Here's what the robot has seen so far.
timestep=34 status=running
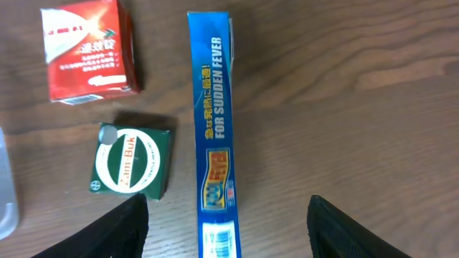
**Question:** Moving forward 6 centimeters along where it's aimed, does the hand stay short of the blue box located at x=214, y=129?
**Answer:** No.

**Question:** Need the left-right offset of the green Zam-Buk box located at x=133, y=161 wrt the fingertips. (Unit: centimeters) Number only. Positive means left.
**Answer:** +8.2

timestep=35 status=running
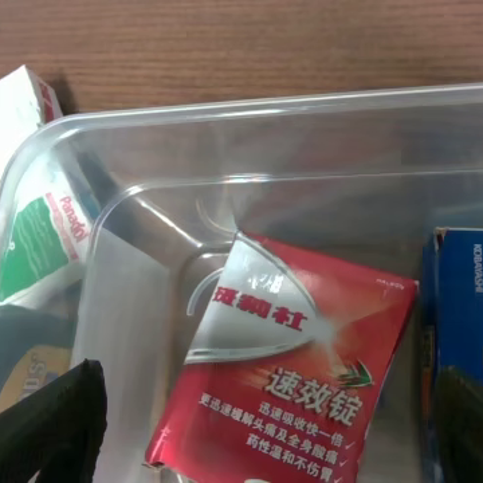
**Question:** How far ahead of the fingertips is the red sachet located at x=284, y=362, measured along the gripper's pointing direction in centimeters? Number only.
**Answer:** 3.8

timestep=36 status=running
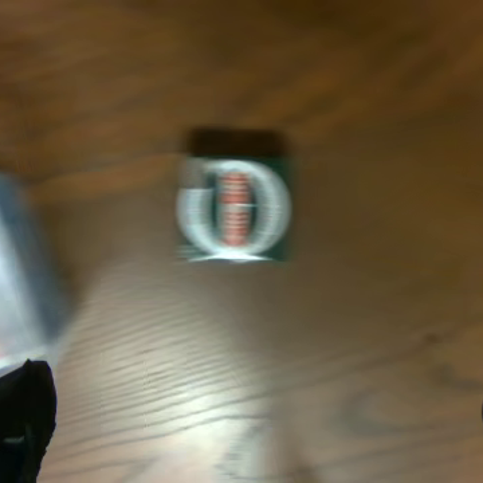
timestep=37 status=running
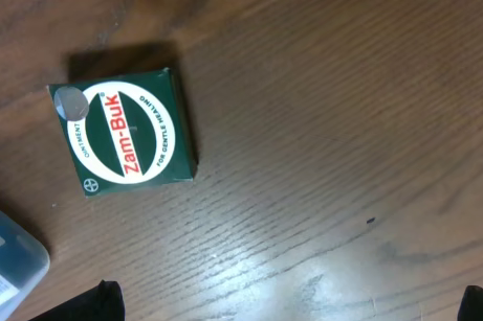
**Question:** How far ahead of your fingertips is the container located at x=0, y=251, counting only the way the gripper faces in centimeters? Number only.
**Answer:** 9.5

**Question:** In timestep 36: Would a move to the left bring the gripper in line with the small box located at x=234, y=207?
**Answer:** Yes.

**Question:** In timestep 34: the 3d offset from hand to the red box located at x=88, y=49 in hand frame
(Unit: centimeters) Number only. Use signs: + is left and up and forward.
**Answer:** [+12.1, +5.0, +13.7]

